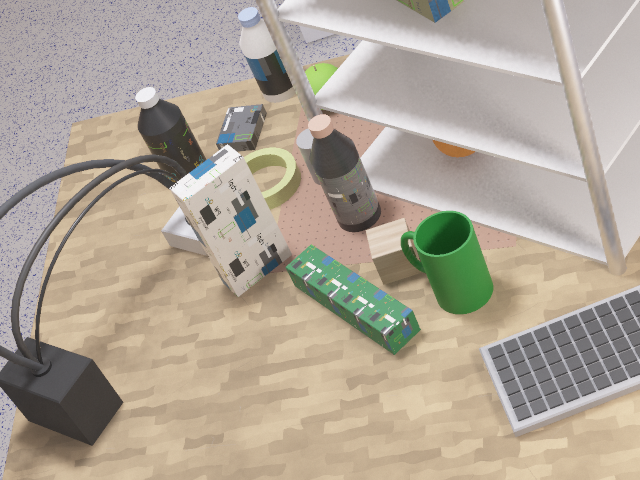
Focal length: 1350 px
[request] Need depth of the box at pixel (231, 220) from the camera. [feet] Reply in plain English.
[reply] 5.7ft, roughly.
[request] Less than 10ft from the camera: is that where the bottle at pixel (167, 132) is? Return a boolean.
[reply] true
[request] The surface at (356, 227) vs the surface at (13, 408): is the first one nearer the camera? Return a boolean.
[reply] true
